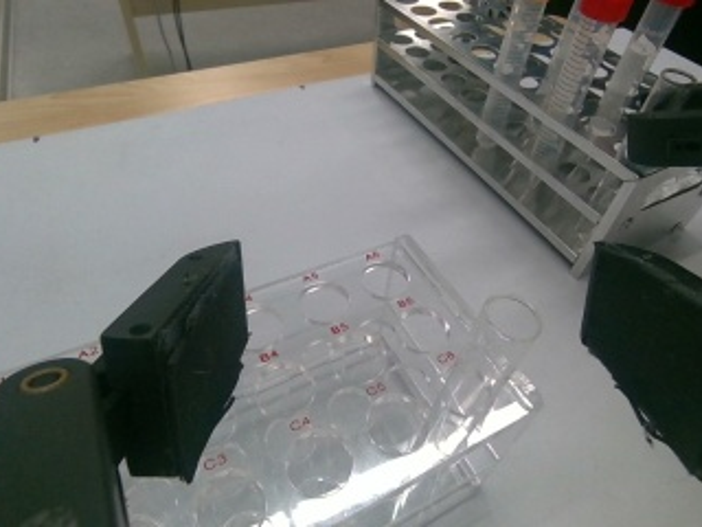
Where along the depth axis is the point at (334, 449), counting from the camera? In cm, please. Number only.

12.7

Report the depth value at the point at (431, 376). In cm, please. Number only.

14.3

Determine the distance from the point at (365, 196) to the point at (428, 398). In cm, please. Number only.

18.9

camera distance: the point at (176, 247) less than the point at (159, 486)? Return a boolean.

False

